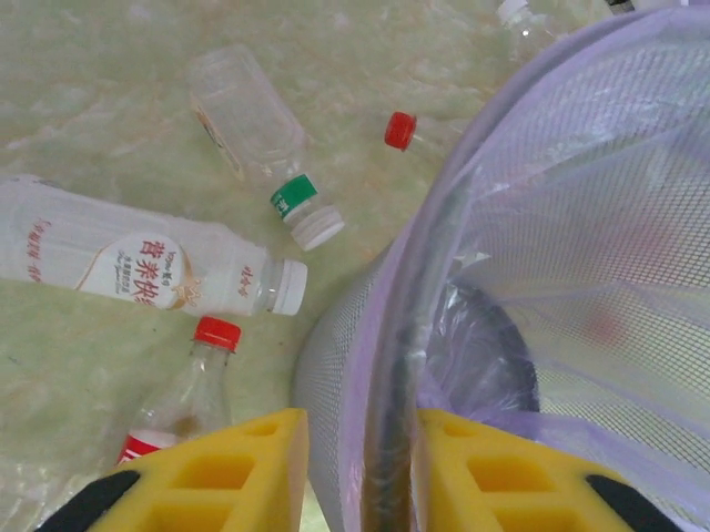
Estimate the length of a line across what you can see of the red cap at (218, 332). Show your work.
Physical span ≈ 2.9 cm
Edges: (197, 326), (239, 339)
Span in pixels = √((239 - 197)² + (339 - 326)²) = 44 px
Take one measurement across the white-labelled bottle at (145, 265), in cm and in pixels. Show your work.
Physical span ≈ 6.0 cm
Edges: (139, 302), (156, 213)
Span in pixels = √((156 - 139)² + (302 - 213)²) = 91 px
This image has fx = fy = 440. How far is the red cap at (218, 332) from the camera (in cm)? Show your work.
Depth = focal length × physical span / span in pixels = 440 × 2.9 / 44 = 29.0 cm
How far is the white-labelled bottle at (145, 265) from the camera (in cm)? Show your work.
Depth = focal length × physical span / span in pixels = 440 × 6.0 / 91 = 29.0 cm
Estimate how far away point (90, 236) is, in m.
0.27
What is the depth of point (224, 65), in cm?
32.9
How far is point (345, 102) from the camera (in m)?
0.41
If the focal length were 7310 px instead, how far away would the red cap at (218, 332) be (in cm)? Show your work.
Depth = focal length × physical span / span in pixels = 7310 × 2.9 / 44 = 481.8 cm
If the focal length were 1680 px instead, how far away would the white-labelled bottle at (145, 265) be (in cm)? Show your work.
Depth = focal length × physical span / span in pixels = 1680 × 6.0 / 91 = 110.8 cm
